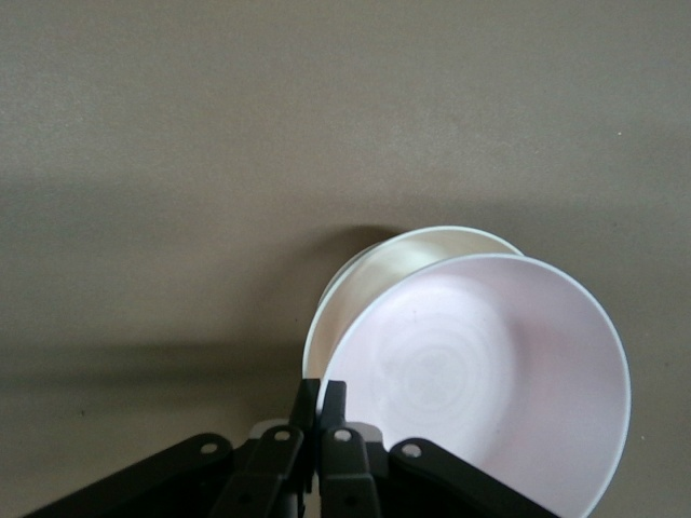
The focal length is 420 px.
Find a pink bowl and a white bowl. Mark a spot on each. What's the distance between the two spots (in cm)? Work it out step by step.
Pink bowl: at (486, 379), depth ≈ 18.8 cm
White bowl: at (388, 266), depth ≈ 19.3 cm
Offset in the image plane ≈ 6.7 cm
Depth offset = 19.3 - 18.8 = 0.5 cm
Straight-line distance = sqrt(offset in the image plane^2 + depth offset^2) = sqrt(6.7^2 + 0.5^2) = 6.7 cm
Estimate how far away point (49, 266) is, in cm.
18.1
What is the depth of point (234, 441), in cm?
21.3
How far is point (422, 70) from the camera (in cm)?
20.1
